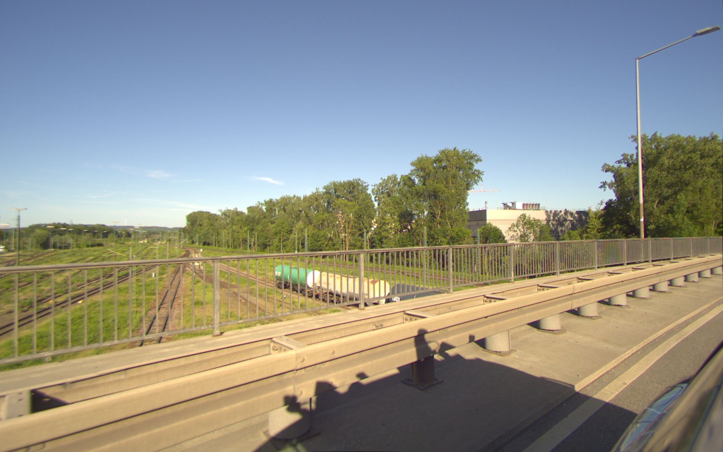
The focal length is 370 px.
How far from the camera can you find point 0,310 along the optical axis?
51385 millimetres

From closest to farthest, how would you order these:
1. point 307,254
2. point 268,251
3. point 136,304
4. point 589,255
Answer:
1. point 268,251
2. point 307,254
3. point 589,255
4. point 136,304

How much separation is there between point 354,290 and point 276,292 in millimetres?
20626

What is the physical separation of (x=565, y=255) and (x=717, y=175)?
293 feet

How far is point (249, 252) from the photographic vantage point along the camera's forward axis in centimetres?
512

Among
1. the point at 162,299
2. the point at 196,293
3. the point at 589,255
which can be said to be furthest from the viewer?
the point at 196,293

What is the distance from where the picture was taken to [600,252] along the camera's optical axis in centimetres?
1257

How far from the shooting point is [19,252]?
35.2m

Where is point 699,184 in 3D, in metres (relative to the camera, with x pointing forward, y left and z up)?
(74.06, -67.89, 7.01)

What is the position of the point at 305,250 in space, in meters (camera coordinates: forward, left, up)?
(5.66, 0.77, -0.42)

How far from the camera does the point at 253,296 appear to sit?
59.8 meters

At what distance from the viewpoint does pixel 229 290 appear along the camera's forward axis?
6684 centimetres

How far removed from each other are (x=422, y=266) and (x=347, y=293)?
144 feet

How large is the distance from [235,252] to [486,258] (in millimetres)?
6032

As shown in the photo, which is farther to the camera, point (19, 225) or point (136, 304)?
point (136, 304)

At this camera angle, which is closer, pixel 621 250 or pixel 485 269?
pixel 485 269

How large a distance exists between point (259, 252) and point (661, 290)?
843 cm

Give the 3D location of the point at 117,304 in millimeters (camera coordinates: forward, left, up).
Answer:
(52266, 33469, -11208)

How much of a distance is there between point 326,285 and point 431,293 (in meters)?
20.4

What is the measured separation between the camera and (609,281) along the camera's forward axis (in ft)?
17.9

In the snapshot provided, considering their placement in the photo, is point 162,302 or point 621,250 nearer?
point 621,250

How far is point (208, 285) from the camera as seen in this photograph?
71688 millimetres

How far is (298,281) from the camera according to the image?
62.5 m
